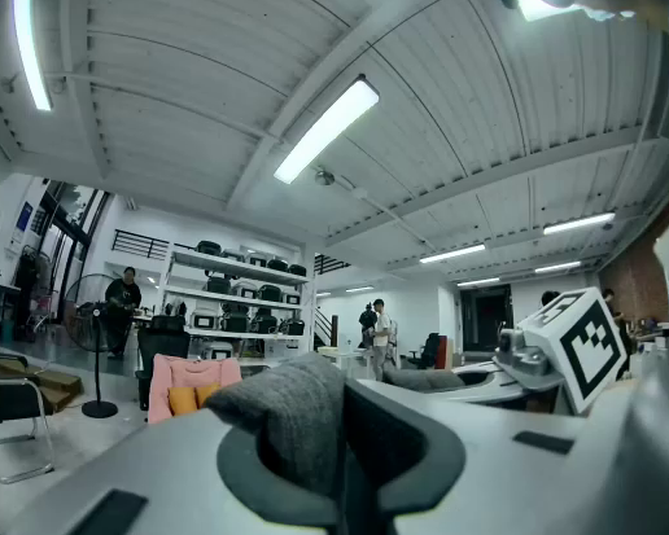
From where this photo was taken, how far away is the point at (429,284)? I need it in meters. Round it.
Roughly 5.07 m from the viewpoint.
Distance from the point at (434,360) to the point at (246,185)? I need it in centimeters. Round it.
Estimated: 502 cm.
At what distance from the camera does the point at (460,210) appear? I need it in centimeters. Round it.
The camera is 264 cm from the point at (460,210).
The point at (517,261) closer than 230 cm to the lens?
No.
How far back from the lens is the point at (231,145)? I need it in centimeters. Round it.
It's roughly 179 cm from the lens.
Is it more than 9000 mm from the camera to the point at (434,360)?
No.
